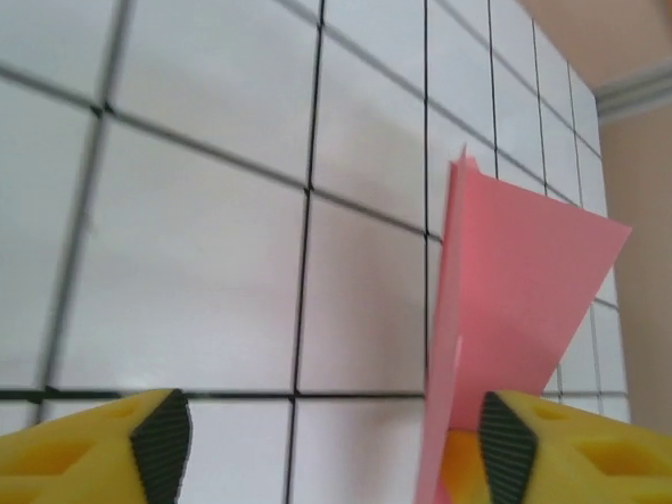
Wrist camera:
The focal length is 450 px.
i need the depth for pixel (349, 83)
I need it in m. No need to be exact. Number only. 0.26
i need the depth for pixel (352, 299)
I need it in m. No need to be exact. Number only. 0.24
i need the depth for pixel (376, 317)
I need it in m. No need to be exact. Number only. 0.25
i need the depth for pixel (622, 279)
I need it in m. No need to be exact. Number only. 0.60
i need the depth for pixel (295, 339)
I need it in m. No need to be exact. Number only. 0.21
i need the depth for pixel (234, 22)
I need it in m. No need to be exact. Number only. 0.21
